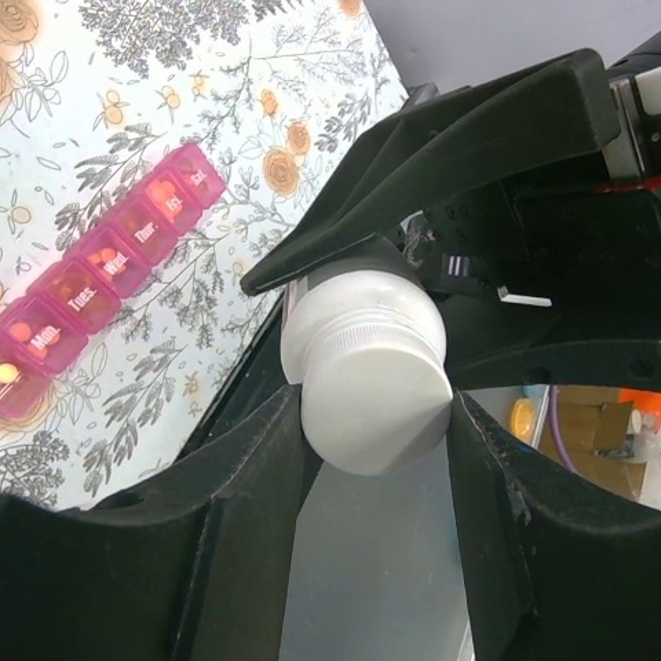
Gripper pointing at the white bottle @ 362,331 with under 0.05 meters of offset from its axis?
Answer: yes
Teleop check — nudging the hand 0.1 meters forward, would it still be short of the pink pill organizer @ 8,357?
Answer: no
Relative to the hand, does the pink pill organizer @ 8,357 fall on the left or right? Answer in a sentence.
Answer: That's left.
